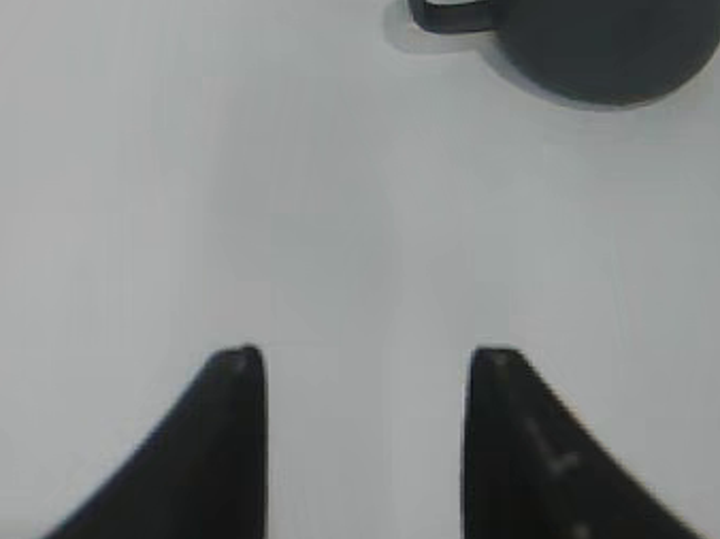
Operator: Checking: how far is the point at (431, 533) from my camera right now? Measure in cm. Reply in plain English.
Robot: Seen from the camera, the point at (431, 533) lies at a depth of 29.3 cm.
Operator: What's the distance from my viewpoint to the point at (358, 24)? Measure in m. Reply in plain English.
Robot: The camera is separated from the point at (358, 24) by 0.416 m.
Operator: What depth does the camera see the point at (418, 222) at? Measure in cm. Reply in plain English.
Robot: Measured from the camera, the point at (418, 222) is 35.6 cm away.
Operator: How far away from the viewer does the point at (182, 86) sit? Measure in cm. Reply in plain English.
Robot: The z-distance from the camera to the point at (182, 86) is 39.4 cm.
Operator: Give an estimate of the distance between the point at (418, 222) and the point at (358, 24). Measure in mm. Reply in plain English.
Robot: The vector from the point at (418, 222) to the point at (358, 24) has a length of 105 mm.
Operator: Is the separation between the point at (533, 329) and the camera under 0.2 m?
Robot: nope
